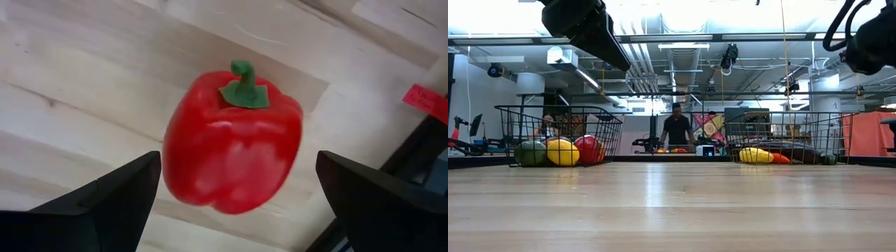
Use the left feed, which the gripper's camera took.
The camera depth at the red bell pepper at (x=235, y=141) is 10cm.
